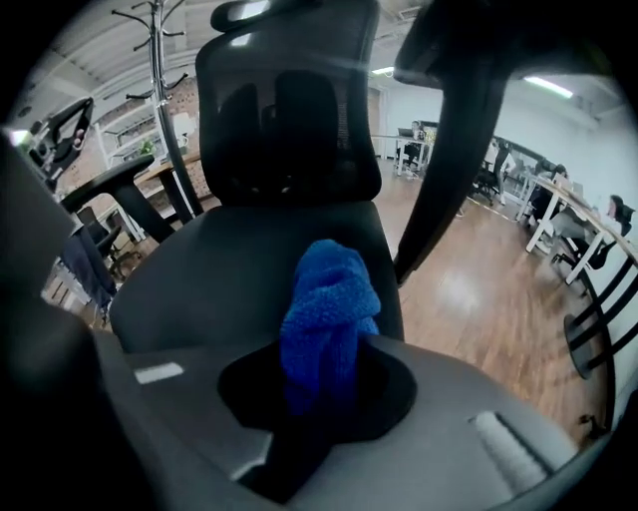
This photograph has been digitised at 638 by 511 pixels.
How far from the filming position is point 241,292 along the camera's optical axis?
183 millimetres

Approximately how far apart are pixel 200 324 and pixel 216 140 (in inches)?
15.77

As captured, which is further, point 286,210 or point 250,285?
point 286,210

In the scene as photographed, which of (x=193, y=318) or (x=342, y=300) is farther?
(x=193, y=318)

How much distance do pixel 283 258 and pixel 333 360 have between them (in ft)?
0.583

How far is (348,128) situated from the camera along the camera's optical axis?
242 mm

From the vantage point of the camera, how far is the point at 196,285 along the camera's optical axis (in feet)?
0.621

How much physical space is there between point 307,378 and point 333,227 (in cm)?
24.2

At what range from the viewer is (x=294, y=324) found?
0.069 meters

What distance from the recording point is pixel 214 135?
0.266 metres

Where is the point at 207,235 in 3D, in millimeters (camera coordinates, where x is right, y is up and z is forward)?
(-253, 40, 290)

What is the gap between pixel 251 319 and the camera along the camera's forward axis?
0.156m

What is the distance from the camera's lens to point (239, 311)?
0.535ft

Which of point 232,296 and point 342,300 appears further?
point 232,296

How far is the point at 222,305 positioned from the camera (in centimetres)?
16.8

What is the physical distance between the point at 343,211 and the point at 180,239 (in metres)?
0.390

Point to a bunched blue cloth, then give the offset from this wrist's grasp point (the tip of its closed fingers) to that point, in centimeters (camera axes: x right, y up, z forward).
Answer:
(329, 319), offset (1.1, 2.2, -4.0)

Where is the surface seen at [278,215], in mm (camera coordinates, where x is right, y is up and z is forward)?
(-97, 87, 332)

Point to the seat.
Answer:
[239, 268]
